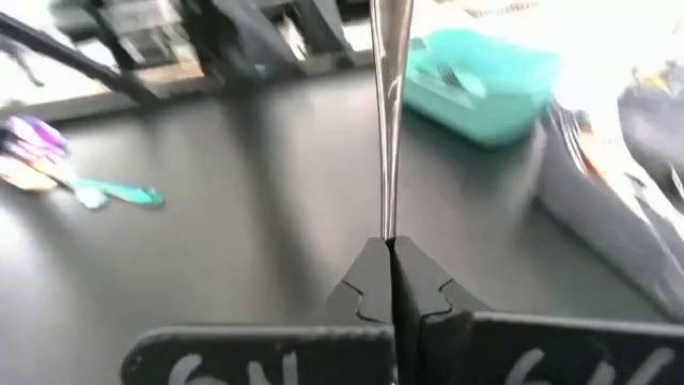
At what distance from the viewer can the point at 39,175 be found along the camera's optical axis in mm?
398

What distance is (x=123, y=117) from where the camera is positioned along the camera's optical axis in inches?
19.67

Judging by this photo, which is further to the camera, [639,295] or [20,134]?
[20,134]

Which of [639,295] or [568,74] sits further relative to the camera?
[568,74]

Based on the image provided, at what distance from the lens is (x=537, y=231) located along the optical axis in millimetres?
310

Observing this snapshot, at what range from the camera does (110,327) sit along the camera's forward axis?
25.3cm

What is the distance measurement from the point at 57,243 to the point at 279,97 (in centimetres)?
33.0

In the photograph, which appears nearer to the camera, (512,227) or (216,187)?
(512,227)

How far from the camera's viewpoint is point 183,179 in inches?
15.19

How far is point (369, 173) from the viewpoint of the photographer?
0.382 meters

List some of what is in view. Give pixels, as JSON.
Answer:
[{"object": "thin silver utensil", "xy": [389, 96]}]

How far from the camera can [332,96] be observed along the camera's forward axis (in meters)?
0.526

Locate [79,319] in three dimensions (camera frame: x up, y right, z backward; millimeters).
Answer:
(-93, -202, -259)

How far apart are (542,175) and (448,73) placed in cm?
27.5

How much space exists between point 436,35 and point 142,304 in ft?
1.626

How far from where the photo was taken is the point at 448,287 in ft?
0.239

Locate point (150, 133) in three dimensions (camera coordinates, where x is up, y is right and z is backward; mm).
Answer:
(83, -266, -464)

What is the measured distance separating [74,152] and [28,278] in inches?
8.21
